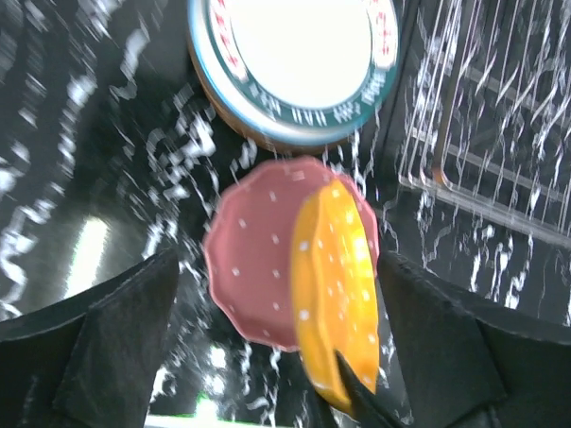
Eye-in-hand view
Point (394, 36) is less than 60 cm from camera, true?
yes
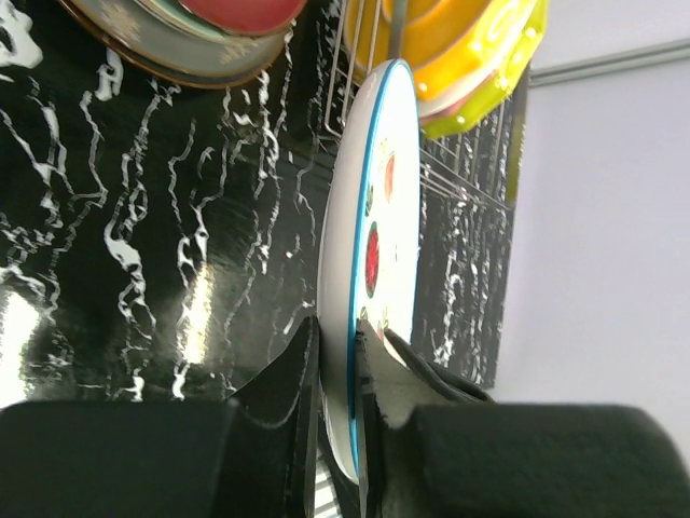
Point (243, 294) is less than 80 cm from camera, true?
yes
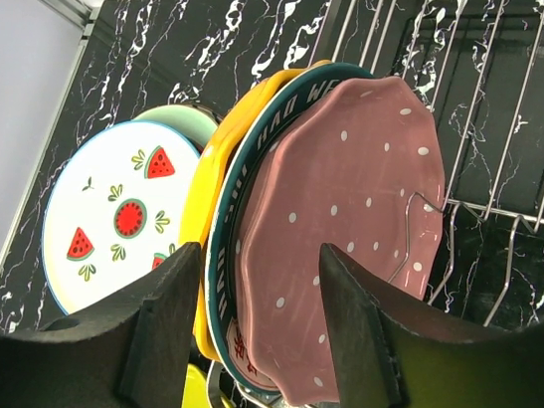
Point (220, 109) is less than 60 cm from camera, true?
yes
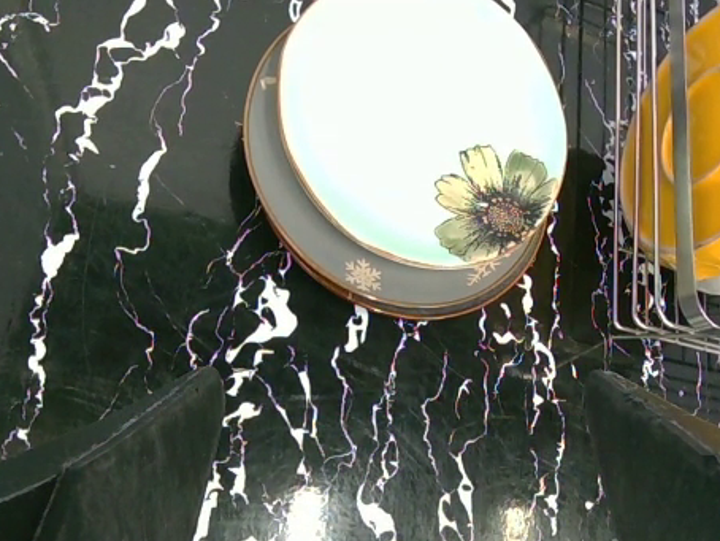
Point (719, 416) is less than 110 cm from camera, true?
yes
